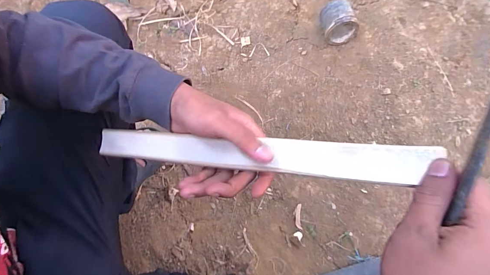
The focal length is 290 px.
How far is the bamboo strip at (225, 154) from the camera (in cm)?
29.0
